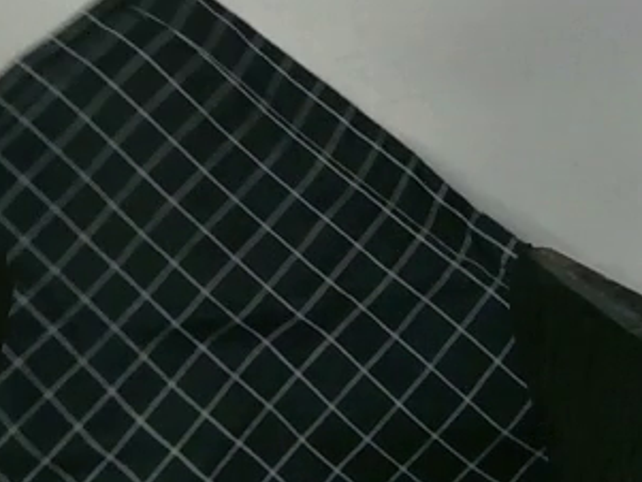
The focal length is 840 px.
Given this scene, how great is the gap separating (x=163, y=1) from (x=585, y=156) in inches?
6.84

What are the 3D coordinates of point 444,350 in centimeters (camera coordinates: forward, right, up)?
(31.3, 4.4, -3.9)

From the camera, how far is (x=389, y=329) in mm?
317

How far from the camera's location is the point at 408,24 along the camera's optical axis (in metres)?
0.316

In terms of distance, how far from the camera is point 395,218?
0.316 meters

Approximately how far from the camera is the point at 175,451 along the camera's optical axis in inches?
12.69

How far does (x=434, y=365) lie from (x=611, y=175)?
93 mm

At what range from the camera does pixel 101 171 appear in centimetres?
33.4

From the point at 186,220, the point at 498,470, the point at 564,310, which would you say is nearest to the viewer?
the point at 564,310

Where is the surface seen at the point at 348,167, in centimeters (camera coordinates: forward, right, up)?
(31.9, 1.0, 2.8)

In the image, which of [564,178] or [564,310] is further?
[564,178]

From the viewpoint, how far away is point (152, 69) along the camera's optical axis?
1.085 feet

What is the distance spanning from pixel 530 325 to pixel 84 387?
0.228m

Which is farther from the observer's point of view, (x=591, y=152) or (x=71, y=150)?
(x=71, y=150)

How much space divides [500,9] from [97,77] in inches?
6.36

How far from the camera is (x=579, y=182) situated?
0.311 meters

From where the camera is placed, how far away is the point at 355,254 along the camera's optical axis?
12.54 inches

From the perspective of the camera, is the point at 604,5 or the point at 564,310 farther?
the point at 604,5

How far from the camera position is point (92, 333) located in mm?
331

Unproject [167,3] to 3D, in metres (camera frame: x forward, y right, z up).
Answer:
(0.330, -0.062, 0.096)

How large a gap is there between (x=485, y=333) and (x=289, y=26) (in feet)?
0.448

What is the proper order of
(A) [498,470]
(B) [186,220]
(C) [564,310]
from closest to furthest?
(C) [564,310], (A) [498,470], (B) [186,220]

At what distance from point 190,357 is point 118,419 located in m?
0.037
